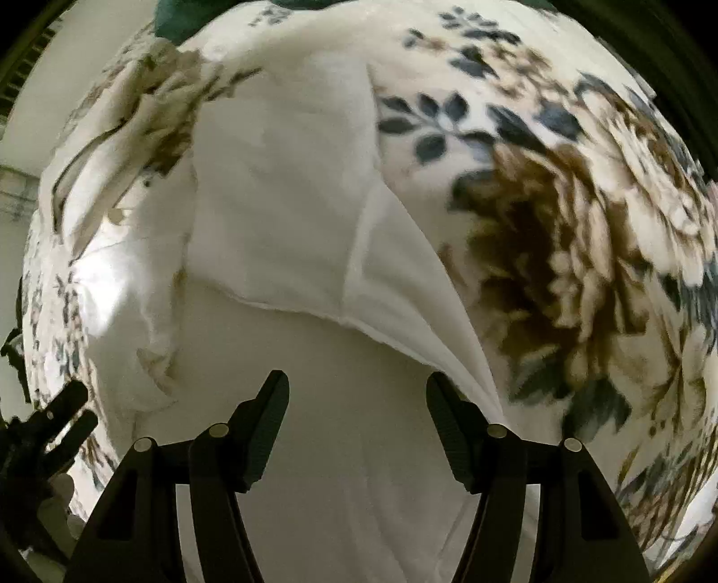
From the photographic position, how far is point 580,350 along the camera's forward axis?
0.299 meters

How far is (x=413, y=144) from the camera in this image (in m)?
0.376

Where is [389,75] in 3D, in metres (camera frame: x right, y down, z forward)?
(0.063, -0.429, 0.391)

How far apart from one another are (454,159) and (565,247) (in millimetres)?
211

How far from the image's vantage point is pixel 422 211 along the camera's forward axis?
37.2 cm

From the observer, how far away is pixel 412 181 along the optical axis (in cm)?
37.6

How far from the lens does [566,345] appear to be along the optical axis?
309mm

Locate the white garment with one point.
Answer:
(286, 202)

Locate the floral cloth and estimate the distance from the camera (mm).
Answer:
(560, 215), 314 mm

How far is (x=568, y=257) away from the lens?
1.024ft

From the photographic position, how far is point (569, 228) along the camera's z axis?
0.310 metres

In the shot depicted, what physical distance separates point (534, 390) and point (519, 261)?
0.185m

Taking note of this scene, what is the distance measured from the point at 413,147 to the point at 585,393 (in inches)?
17.91

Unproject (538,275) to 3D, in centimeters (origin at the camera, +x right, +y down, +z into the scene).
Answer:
(25.4, -3.9, 32.7)

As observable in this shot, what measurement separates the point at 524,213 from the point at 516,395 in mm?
261

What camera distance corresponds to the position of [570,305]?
1.018 feet
